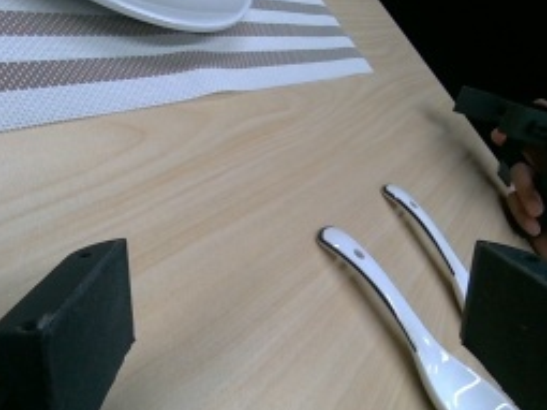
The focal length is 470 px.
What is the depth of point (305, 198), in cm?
23.5
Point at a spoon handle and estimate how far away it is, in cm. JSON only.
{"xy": [335, 239], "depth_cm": 22.2}
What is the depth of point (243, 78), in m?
0.252
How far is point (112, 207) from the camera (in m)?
0.157
